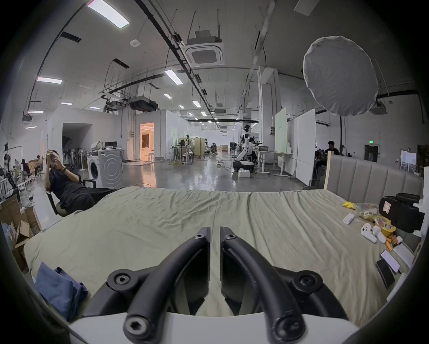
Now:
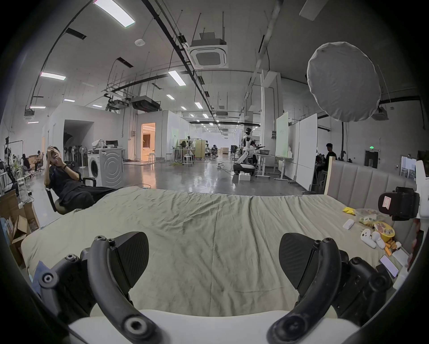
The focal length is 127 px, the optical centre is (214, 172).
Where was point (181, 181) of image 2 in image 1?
[181, 180]
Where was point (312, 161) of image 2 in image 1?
[311, 156]
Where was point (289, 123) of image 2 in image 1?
[288, 119]
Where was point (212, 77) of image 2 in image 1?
[209, 75]
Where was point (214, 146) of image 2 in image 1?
[213, 144]
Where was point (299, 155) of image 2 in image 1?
[298, 151]
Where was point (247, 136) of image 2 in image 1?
[246, 132]
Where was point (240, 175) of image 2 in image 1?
[240, 172]
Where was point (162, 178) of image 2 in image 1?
[162, 177]
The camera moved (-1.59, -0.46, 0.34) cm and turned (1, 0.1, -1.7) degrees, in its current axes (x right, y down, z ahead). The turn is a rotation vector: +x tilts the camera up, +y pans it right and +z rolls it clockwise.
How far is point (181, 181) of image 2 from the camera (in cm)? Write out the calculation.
In image 1: (181, 180)
Lens distortion: small
Corrected for the turn = (181, 180) rotated by (-1, -0.1, 1.7) degrees = (180, 181)
Shift in x = 180 - 181 = -1 px, too small to triangulate
Depth ≈ 335.4 cm
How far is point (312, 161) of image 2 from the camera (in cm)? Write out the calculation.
In image 1: (311, 156)
Lens distortion: too large to triangulate
Depth ≈ 227.3 cm
